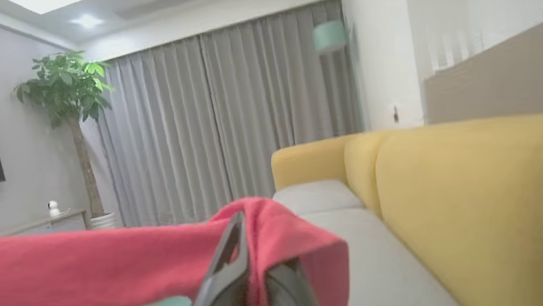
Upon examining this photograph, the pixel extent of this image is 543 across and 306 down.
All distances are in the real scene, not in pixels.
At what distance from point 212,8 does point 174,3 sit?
1.382 feet

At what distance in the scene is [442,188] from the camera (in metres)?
0.774

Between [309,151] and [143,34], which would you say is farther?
[143,34]

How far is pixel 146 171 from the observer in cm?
407.0

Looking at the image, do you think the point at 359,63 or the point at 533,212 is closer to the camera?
the point at 533,212

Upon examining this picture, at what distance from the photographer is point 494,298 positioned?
578mm

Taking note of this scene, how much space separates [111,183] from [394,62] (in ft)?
11.223

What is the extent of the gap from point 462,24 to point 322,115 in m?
2.126

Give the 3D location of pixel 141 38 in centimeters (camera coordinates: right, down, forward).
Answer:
(-151.7, -132.8, 400.3)

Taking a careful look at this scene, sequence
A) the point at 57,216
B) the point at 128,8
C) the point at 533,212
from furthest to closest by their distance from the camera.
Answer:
the point at 128,8, the point at 57,216, the point at 533,212

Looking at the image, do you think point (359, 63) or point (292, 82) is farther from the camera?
point (292, 82)

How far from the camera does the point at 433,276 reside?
2.669 feet

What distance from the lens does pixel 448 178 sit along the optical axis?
29.17 inches

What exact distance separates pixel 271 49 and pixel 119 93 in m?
1.890

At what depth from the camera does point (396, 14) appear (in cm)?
199.6

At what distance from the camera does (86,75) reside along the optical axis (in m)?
3.279

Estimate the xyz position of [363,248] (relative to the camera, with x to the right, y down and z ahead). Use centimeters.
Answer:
(28.3, 29.3, 102.6)

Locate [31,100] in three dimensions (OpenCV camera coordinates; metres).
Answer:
(-2.240, -0.500, 3.068)

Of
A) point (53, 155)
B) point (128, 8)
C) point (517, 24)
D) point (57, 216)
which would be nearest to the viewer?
point (517, 24)

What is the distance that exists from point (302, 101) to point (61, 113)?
8.075ft

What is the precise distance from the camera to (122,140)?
13.396 feet

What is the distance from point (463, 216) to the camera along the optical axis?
0.677m

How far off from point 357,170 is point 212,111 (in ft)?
7.677
